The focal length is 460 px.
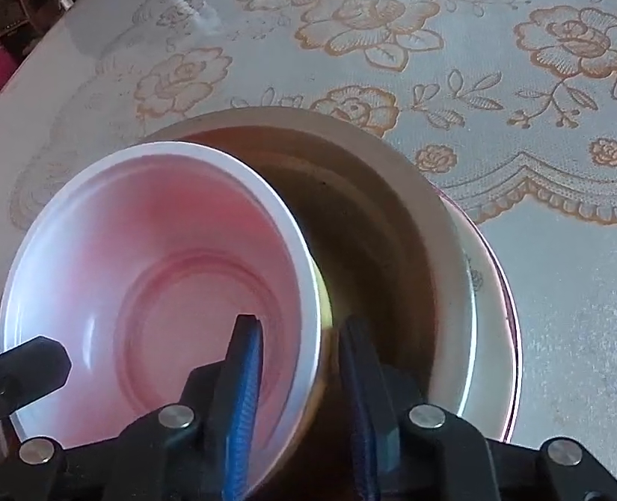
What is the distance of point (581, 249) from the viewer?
0.551 ft

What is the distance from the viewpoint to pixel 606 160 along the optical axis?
0.603 feet

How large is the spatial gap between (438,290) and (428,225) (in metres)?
0.018

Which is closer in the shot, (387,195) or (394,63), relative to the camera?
(387,195)

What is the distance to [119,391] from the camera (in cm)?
15.7

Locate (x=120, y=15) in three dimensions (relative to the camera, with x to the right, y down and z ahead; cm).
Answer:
(-22.5, -27.5, 46.0)

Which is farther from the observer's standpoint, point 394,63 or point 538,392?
point 394,63

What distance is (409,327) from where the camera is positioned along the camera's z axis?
12.0 centimetres

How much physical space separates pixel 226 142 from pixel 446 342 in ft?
0.350

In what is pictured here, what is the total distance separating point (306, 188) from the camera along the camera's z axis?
15.0 centimetres

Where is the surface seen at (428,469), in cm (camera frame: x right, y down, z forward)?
(2.0, 3.7, 6.9)

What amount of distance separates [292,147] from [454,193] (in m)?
0.088

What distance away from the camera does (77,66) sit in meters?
0.413

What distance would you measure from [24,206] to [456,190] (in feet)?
0.993

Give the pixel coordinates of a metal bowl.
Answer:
[385, 223]

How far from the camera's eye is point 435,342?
11.1cm

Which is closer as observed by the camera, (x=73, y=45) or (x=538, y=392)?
(x=538, y=392)

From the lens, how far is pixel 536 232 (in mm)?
179
